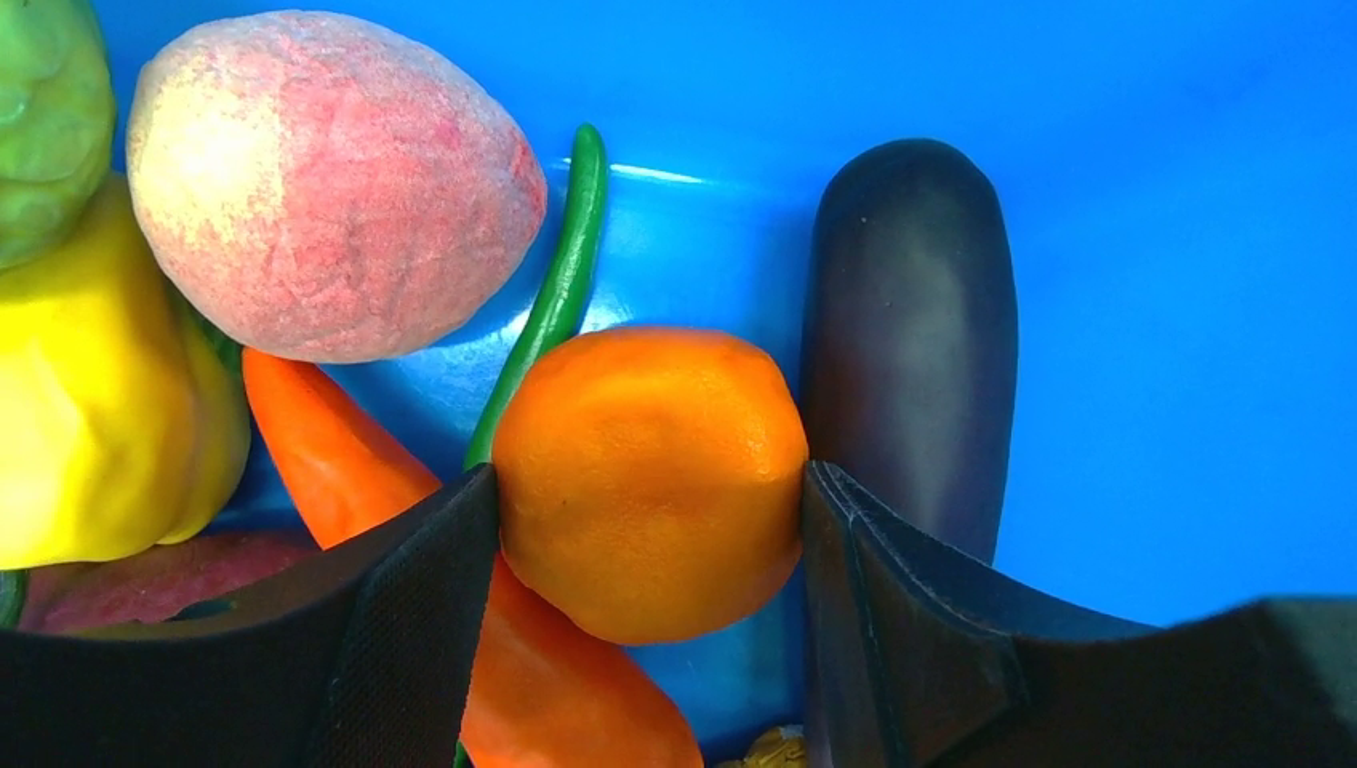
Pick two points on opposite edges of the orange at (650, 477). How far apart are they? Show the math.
Actual span ≈ 6.6 cm
Endpoints: (650, 327), (650, 642)
Apparent span = 642 - 327 = 315 px
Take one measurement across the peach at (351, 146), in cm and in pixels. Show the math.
Actual span ≈ 6.6 cm
Endpoints: (194, 304), (442, 57)
Apparent span = sqrt((442 - 194)^2 + (304 - 57)^2) = 350 px
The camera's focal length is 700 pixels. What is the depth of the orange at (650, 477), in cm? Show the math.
Depth = focal length * actual span / apparent span = 700 * 6.6 / 315 = 14.7 cm
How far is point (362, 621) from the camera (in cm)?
8.0
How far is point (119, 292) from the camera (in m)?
0.14
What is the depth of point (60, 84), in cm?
10.4
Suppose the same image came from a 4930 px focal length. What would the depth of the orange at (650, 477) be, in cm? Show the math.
Depth = focal length * actual span / apparent span = 4930 * 6.6 / 315 = 103.3 cm
